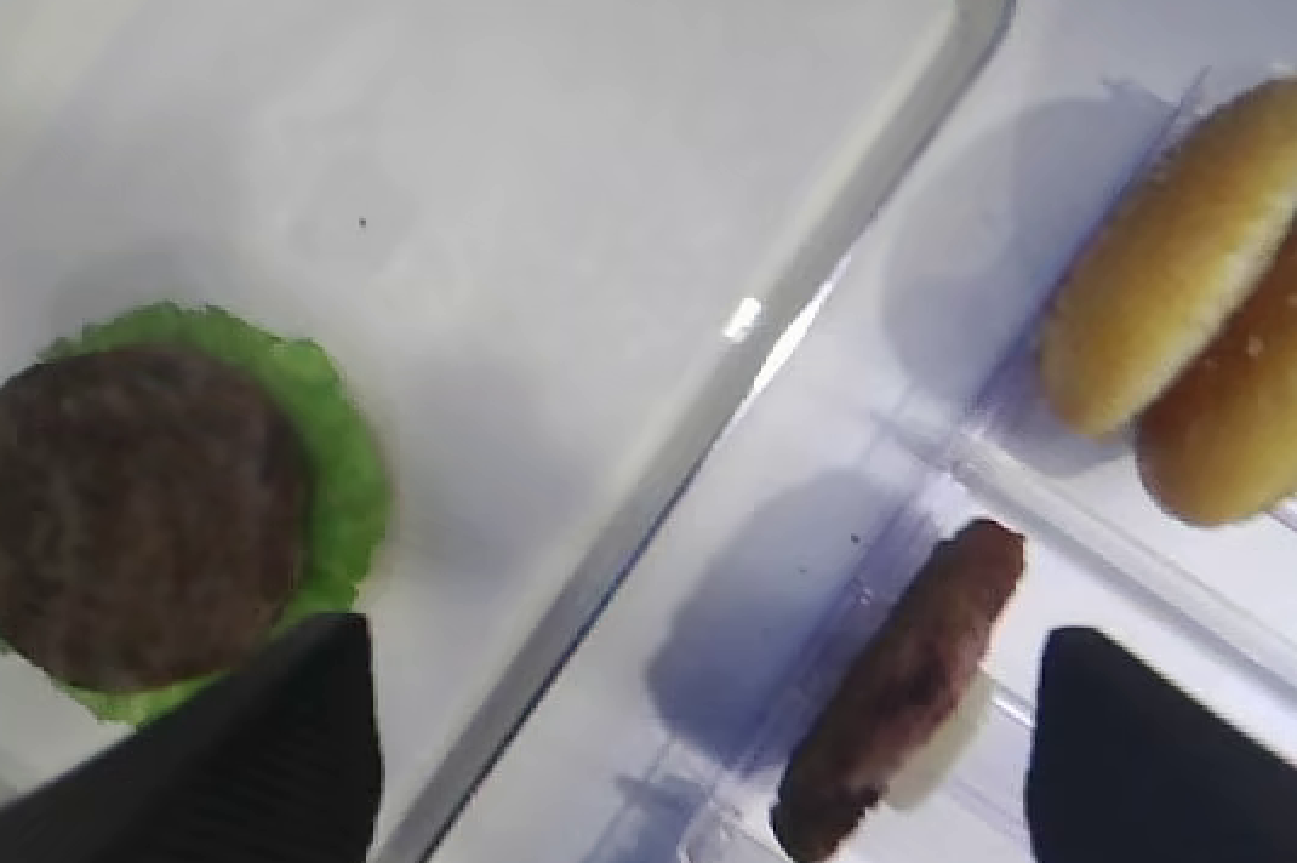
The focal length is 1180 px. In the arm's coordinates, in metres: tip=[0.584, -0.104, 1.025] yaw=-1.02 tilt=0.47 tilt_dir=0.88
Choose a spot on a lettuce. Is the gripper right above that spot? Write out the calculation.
Lettuce: at (352, 486)
Going straight down, the gripper lands at: (836, 577)
Offset right in the image ≈ -0.129 m
Offset up in the image ≈ 0.025 m
Image right, in the arm's axes = (cos(yaw), sin(yaw)) = (cos(-1.02), sin(-1.02)) = (0.523, -0.852)
Image up, in the arm's axes = (-sin(yaw), cos(yaw)) = (0.852, 0.523)
Move = offset right × image right + offset up × image up = -0.129 × (0.523, -0.852) + 0.025 × (0.852, 0.523) = (-0.046, 0.123) m
New position = tip + move = (0.584, -0.104) + (-0.046, 0.123) = (0.538, 0.019) m
Distance to move = √((-0.046)² + 0.123²) = 0.131 m
Lined up (within 0.02 m)? 0.131 ≥ 0.02, so no
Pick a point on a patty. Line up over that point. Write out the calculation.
Patty: at (129, 486)
Going straight down, the gripper lands at: (836, 577)
Offset right in the image ≈ -0.179 m
Offset up in the image ≈ 0.024 m
Image right, in the arm's axes = (cos(yaw), sin(yaw)) = (cos(-1.02), sin(-1.02)) = (0.523, -0.852)
Image up, in the arm's axes = (-sin(yaw), cos(yaw)) = (0.852, 0.523)
Move = offset right × image right + offset up × image up = -0.179 × (0.523, -0.852) + 0.024 × (0.852, 0.523) = (-0.073, 0.165) m
New position = tip + move = (0.584, -0.104) + (-0.073, 0.165) = (0.511, 0.061) m
Distance to move = √((-0.073)² + 0.165²) = 0.180 m
Lined up to begin with (within 0.02 m)? 0.180 ≥ 0.02, so no
